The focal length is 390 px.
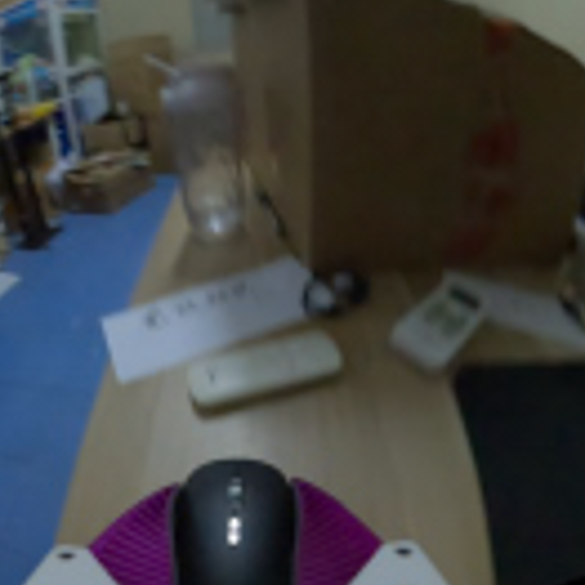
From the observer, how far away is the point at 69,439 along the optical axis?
3.248 feet

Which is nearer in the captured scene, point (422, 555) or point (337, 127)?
point (422, 555)

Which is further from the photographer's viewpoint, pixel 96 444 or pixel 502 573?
pixel 96 444

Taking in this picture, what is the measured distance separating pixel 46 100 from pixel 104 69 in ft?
2.051

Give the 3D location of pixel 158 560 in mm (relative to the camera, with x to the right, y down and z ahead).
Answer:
(-34, 72, 82)

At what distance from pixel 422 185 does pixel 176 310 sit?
27.2cm

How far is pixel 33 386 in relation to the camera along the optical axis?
1149 mm

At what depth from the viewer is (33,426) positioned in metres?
1.009

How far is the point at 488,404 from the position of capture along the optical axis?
10.73 inches

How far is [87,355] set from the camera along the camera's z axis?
1.293m

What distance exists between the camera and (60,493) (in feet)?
2.749

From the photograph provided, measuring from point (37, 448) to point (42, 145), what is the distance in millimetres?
2305

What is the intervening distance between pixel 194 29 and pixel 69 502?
3636mm

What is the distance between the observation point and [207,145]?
0.399m

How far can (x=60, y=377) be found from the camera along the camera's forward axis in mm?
1192

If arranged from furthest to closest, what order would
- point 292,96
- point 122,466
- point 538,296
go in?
point 538,296 → point 292,96 → point 122,466

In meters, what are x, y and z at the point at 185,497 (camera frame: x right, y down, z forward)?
(-0.035, 0.071, 0.118)

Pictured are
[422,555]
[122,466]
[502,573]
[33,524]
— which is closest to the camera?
[422,555]

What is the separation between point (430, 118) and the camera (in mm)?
323

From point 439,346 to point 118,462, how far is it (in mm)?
266

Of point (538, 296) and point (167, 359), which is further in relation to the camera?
point (538, 296)

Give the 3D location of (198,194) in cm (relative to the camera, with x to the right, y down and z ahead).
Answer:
(-10.5, -11.6, 43.6)

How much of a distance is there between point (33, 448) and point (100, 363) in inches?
16.05
